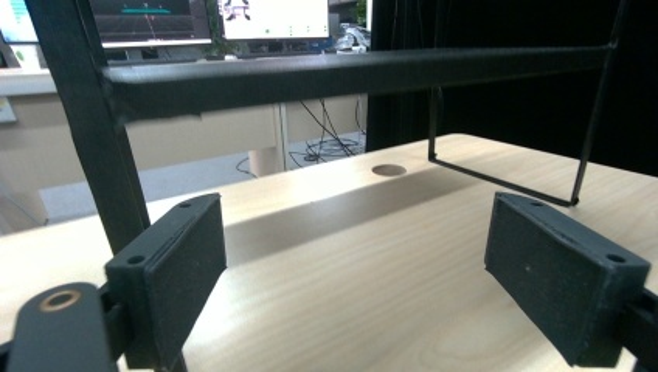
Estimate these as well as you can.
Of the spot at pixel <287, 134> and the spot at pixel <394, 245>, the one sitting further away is the spot at pixel <287, 134>.
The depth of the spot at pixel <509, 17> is 1020mm.
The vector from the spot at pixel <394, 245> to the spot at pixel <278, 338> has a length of 155mm.
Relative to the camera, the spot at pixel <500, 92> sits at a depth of 1097mm.
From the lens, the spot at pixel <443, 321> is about 244mm away.
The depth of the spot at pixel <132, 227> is 151mm.
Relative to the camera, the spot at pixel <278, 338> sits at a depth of 234mm.
